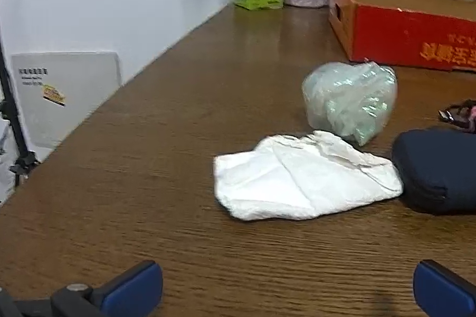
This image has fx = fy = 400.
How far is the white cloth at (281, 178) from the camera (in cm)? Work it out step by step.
Real size ≈ 11.4 cm
Edge pixels: (214, 186), (393, 165)
Size in pixels = √((393 − 214)² + (186 − 165)²) = 180 px
Depth = focal length × real size / size in pixels = 400 × 11.4 / 180 = 25.3 cm
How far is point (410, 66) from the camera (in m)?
0.458
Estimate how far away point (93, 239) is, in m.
0.200
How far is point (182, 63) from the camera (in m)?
0.437
